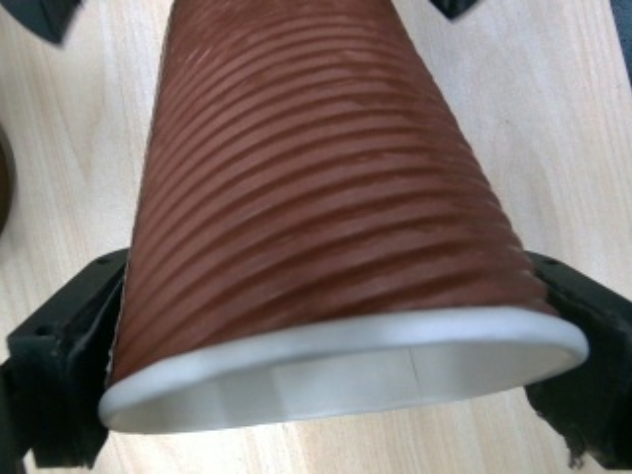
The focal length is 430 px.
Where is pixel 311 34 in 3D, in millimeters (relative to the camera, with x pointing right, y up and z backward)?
(-1, 32, -69)

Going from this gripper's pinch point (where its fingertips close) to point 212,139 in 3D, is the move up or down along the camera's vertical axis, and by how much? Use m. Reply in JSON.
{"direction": "up", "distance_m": 0.022}

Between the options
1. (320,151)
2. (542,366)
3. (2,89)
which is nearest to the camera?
(320,151)

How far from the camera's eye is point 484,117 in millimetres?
205

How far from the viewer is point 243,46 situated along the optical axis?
0.068 meters

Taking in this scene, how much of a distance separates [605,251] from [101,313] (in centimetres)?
21.9

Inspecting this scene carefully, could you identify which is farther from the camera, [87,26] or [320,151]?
[87,26]

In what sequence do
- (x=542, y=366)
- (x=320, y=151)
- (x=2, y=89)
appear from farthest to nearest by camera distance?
(x=2, y=89) > (x=542, y=366) > (x=320, y=151)

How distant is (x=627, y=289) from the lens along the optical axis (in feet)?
0.682

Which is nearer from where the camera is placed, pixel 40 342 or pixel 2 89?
pixel 40 342

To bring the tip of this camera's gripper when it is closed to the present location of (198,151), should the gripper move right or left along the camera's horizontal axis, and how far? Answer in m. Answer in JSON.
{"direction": "left", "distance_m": 0.018}

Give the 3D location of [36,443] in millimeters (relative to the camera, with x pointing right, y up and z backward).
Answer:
(-44, -33, -64)

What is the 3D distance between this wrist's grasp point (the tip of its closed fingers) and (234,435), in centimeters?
12.5

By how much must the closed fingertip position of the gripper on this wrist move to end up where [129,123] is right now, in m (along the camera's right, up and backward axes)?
(-0.089, 0.061, -0.082)

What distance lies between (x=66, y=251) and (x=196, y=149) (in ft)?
0.549

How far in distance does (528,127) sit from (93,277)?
0.655 feet

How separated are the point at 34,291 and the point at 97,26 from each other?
0.130 m

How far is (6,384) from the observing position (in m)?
0.059

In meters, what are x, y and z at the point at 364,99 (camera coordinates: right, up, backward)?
(0.007, 0.020, -0.062)

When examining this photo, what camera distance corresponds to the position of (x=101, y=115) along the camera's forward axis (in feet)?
0.642

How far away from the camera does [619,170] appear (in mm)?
208

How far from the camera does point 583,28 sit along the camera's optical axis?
0.208 meters

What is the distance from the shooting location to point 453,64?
0.205m

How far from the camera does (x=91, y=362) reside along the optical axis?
0.065 m

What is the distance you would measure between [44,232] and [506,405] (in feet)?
0.759

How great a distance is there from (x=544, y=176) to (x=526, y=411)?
0.359 feet

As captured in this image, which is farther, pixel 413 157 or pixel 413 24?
pixel 413 24
